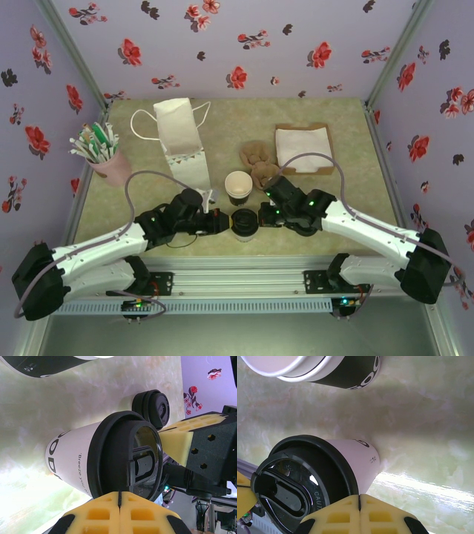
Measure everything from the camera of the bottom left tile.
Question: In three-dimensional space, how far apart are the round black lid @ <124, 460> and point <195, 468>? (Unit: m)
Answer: About 0.08m apart.

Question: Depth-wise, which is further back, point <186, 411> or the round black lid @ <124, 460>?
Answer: Point <186, 411>, it's more distant.

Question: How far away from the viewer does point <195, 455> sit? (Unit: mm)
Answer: It's roughly 133mm from the lens.

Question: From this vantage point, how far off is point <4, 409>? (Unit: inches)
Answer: I'd say 6in.

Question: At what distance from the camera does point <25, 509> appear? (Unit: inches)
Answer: The camera is 6in from point <25, 509>.

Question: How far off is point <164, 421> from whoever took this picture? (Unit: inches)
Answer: It's about 13in away.

